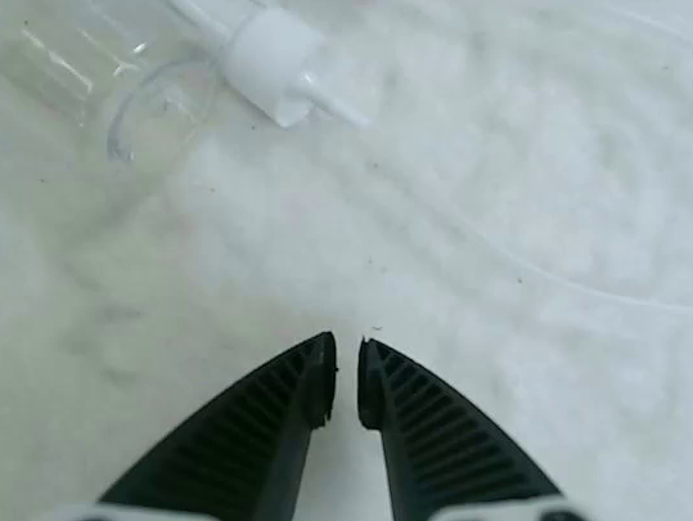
[request] Depth to the spot at 144,309, please.
[reply] Its depth is about 14.8 centimeters.
[request] I need to know: is the spot at 468,404 nearer the camera than the spot at 75,340 is?
[reply] Yep
[request] Estimate the distance between the camera and the spot at 689,189.
[reply] That's 14.1 centimeters.
[request] Compute the depth of the spot at 640,264 in camera coordinates.
[reply] That's 13.9 centimeters.
[request] The spot at 25,241 is less than 40 centimeters from camera, true?
[reply] Yep
[request] Please determine how far apart the spot at 144,309 and the spot at 689,189 are.
[reply] I get 13.9 centimeters.
[request] camera to the spot at 219,288 distance pls
[reply] Estimated at 14.7 centimeters.
[request] If you stretched a string from the spot at 219,288 straight to the spot at 75,340, how long would it be?
[reply] I'd say 3.7 centimeters.
